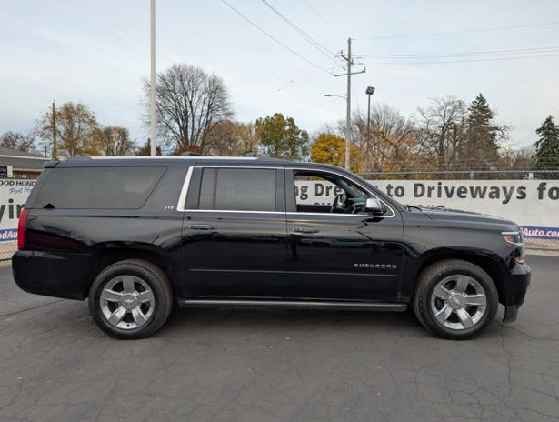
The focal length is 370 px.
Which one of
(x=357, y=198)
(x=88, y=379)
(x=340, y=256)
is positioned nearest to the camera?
(x=88, y=379)

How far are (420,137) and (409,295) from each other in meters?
42.1

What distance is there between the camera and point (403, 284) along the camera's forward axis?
3.93 meters

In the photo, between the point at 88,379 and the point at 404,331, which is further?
the point at 404,331

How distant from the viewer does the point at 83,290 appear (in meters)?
4.00

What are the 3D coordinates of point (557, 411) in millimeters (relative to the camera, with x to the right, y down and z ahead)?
(2049, 1477, 2695)

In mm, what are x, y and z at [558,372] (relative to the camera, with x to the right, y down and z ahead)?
(2504, 1448, 3284)

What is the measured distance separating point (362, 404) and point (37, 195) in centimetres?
391

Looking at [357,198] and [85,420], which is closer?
[85,420]

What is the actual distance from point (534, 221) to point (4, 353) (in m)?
11.3

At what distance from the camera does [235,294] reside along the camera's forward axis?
13.1ft

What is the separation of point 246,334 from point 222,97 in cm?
5687

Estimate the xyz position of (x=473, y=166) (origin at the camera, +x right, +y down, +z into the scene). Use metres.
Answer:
(9.07, -2.06, 17.16)

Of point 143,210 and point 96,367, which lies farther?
point 143,210

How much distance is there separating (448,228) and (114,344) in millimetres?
3739

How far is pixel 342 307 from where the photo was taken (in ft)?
13.1

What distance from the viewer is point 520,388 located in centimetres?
302

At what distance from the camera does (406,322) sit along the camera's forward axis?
444cm

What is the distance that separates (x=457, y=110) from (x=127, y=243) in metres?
48.1

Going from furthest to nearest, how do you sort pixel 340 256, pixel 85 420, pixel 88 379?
1. pixel 340 256
2. pixel 88 379
3. pixel 85 420

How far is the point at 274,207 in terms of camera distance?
3.99m

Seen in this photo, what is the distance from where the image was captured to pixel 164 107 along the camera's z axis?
54.9 m

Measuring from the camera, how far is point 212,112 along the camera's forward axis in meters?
56.5
